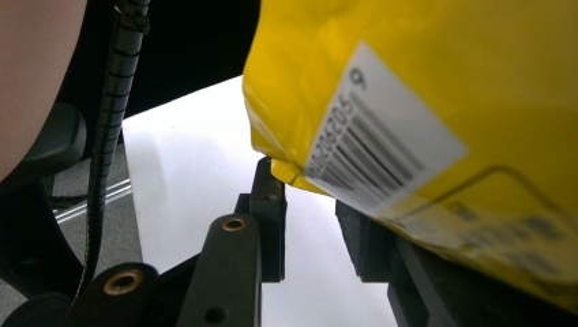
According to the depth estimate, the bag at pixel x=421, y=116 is 4 centimetres from the camera.
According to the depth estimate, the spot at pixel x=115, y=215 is 108 centimetres from the camera.
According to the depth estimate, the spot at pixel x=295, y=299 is 21 centimetres from the camera.
